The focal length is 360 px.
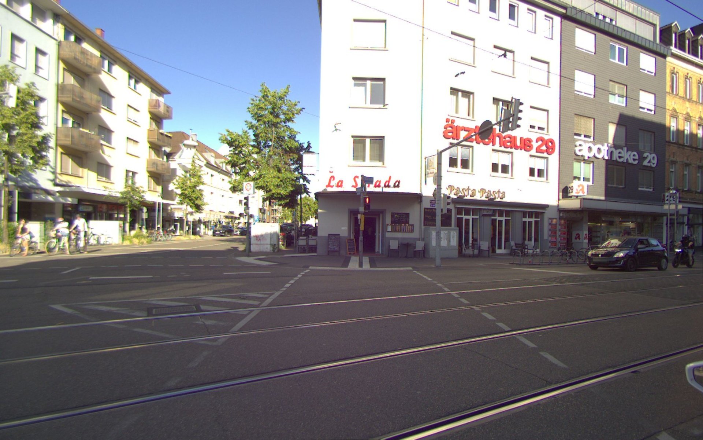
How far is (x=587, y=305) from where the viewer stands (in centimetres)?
707

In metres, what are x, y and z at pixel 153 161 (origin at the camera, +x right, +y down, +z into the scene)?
(-21.26, -6.20, 38.22)

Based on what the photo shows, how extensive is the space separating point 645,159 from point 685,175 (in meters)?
6.90

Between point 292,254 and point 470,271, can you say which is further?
point 292,254

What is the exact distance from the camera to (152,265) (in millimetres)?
12684

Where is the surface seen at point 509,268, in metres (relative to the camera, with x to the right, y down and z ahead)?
(6.48, 1.83, 15.05)

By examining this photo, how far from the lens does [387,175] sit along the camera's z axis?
18196 mm

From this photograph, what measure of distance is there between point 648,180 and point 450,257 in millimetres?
22315

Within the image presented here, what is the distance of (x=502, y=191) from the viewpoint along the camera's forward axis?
22.5m

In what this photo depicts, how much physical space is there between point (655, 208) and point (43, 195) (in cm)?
4330

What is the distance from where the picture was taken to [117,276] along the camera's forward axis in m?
9.74

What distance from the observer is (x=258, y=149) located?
24.3 m

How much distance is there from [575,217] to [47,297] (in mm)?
28723

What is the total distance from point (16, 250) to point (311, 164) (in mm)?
14494

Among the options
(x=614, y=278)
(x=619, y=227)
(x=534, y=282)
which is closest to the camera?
(x=534, y=282)

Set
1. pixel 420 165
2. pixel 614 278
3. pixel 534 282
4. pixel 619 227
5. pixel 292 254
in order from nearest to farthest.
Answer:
pixel 534 282 < pixel 614 278 < pixel 292 254 < pixel 420 165 < pixel 619 227

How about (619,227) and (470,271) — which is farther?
(619,227)

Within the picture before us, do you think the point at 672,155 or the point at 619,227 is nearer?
the point at 619,227

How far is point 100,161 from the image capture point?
31.5 metres

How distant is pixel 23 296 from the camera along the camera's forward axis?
700cm

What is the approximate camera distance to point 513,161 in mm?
23125

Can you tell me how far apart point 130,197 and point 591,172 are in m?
35.1

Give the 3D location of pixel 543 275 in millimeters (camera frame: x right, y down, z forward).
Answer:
(6286, 1674, 12001)
